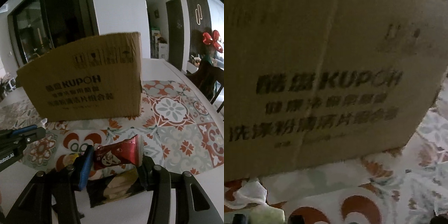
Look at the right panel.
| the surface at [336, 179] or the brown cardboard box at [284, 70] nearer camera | brown cardboard box at [284, 70] |
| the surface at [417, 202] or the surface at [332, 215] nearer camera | surface at [332, 215] |
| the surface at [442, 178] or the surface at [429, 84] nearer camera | surface at [429, 84] |
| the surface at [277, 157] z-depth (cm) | 18.1 |
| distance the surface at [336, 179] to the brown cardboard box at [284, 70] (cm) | 11.3 |
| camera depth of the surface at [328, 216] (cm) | 18.3 |
